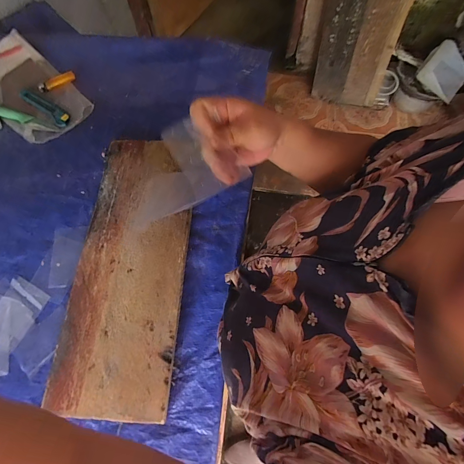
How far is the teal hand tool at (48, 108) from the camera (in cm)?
60.6
